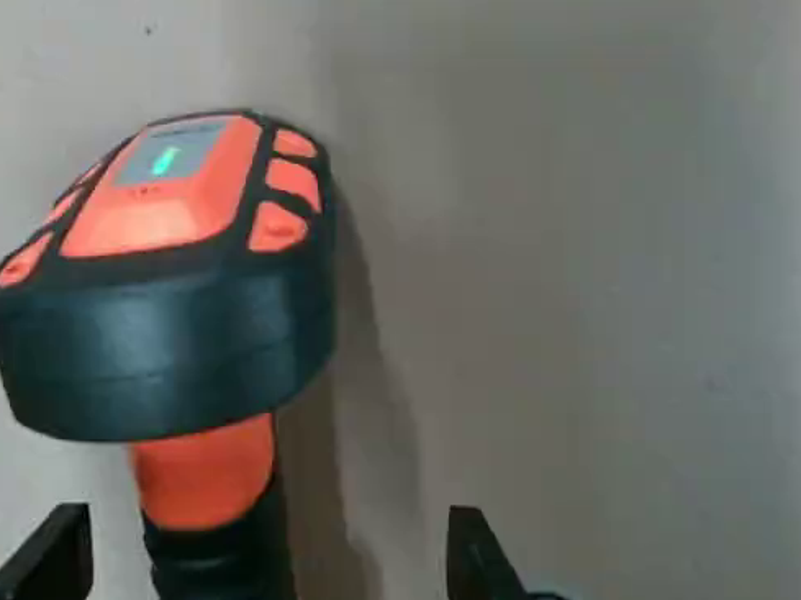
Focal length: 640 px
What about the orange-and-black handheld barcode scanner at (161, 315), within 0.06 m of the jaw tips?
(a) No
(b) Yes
(a) No

